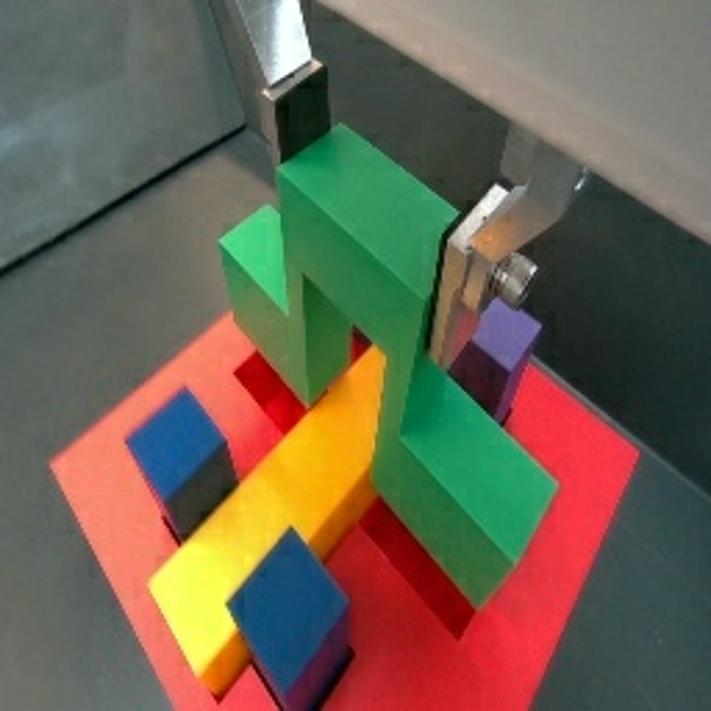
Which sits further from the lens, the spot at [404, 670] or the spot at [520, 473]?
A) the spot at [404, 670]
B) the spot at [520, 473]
A
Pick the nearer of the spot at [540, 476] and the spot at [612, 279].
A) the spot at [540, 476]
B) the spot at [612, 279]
A
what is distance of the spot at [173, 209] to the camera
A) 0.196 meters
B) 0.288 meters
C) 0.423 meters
C
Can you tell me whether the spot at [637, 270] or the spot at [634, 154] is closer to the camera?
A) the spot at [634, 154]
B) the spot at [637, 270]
A
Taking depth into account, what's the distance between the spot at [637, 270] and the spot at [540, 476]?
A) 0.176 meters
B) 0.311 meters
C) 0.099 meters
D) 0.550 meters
A
